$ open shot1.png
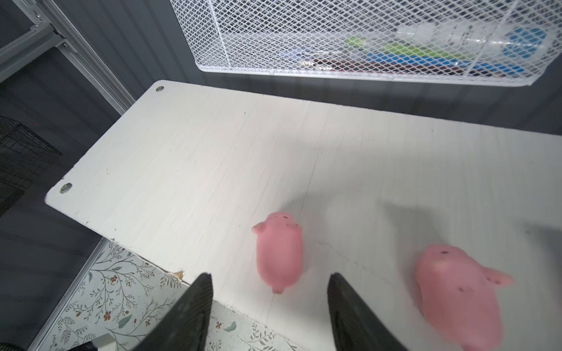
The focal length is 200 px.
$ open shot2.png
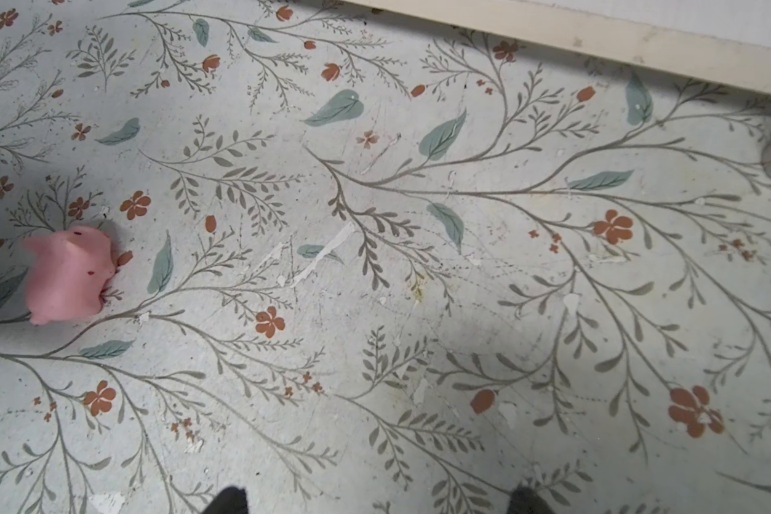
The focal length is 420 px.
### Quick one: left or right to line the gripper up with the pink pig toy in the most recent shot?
left

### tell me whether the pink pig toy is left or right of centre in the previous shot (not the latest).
right

